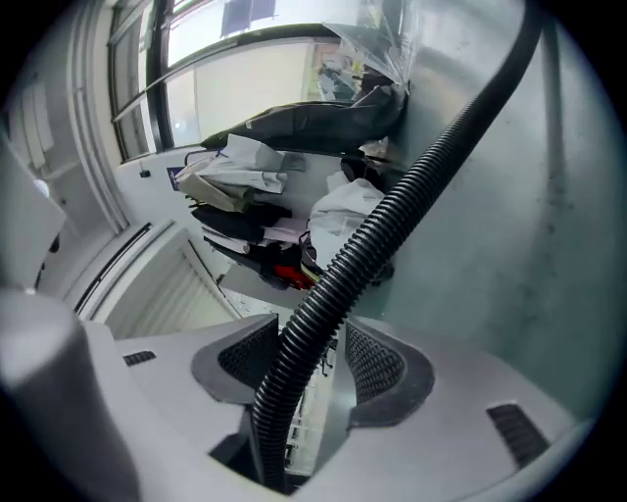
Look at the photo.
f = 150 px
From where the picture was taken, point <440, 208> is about 32.2 cm away.
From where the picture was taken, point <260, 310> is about 202.4 cm away.
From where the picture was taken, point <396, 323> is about 43.3 cm away.
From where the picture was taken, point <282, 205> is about 126.4 cm away.
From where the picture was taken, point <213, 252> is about 208.1 cm away.
